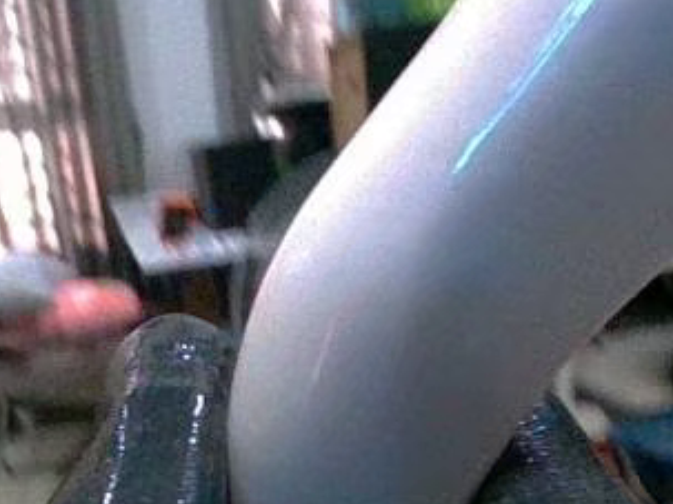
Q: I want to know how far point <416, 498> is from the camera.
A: 2.6 in
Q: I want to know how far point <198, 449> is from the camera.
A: 2.8 in
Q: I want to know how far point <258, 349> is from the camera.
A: 2.7 in
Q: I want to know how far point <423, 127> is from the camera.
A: 2.6 in
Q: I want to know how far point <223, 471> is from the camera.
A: 2.7 in
